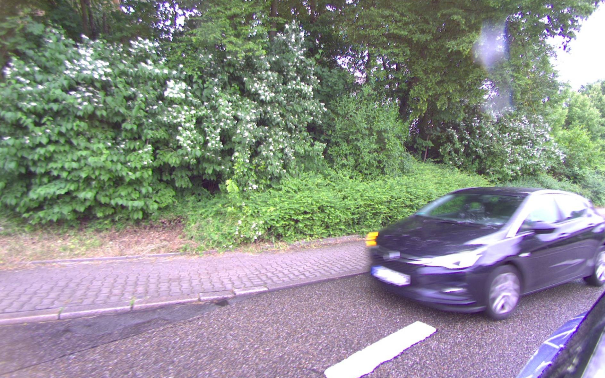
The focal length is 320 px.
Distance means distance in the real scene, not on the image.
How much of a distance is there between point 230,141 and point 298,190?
1.85m

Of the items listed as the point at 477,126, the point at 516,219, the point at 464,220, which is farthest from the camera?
the point at 477,126

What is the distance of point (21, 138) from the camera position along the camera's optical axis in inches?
206

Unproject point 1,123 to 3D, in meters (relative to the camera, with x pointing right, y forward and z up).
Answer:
(-5.02, 5.23, 1.05)

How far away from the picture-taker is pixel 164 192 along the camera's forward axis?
6.51 meters

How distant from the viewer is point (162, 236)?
6112mm

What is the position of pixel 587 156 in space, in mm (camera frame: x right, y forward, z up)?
(18736, 21153, 2086)

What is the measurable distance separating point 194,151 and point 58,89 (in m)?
2.39

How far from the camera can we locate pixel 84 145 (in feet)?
17.7

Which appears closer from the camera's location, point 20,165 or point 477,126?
point 20,165

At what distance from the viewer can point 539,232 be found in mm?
3919

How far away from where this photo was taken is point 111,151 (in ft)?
18.6

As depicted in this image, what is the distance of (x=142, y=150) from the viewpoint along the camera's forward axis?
222 inches

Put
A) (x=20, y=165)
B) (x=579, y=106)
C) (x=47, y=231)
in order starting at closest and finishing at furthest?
(x=20, y=165), (x=47, y=231), (x=579, y=106)

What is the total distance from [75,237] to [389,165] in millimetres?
7403

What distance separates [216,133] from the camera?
6141mm

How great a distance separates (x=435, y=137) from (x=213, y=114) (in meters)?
9.81

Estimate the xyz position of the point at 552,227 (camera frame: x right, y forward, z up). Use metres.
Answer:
(3.01, 3.89, -0.44)

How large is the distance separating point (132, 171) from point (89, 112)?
117cm

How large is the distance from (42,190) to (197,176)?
120 inches

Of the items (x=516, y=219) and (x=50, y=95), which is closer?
(x=516, y=219)

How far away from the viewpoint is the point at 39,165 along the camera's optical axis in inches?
211

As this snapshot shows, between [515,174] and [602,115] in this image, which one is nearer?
[515,174]
